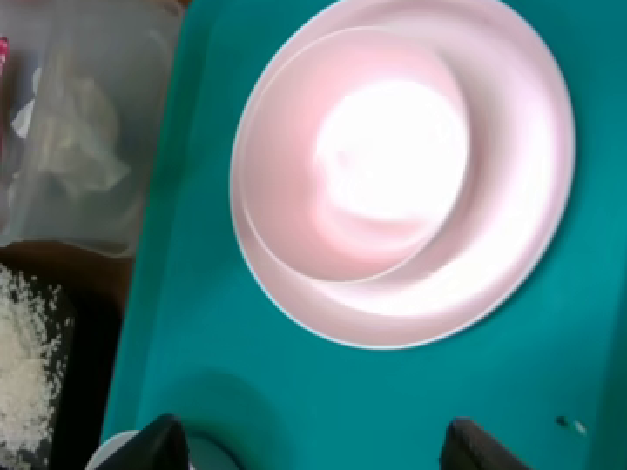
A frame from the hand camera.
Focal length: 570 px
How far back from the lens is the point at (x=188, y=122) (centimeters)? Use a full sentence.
Looking through the camera, the point at (x=188, y=122) is about 38.6 cm away.
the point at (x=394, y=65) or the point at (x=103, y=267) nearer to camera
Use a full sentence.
Of the two, the point at (x=394, y=65) and the point at (x=103, y=267), the one nearest the camera is the point at (x=394, y=65).
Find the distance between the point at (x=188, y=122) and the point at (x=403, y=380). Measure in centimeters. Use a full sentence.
The segment joining the point at (x=188, y=122) and the point at (x=403, y=380) has a length of 22.3 cm.
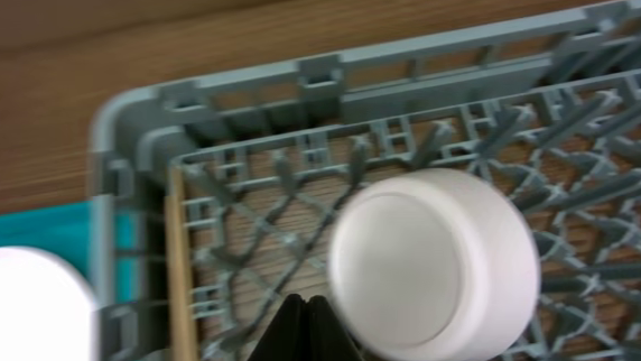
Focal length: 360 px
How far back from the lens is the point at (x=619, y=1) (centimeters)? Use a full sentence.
Looking through the camera, the point at (x=619, y=1) is about 23.9 cm away.
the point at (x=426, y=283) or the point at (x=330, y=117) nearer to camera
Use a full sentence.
Of the two, the point at (x=426, y=283) and the point at (x=330, y=117), the one nearest the camera is the point at (x=426, y=283).
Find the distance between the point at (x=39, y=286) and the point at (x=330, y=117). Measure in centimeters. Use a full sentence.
The segment joining the point at (x=39, y=286) and the point at (x=330, y=117) has a length of 28.1 cm.
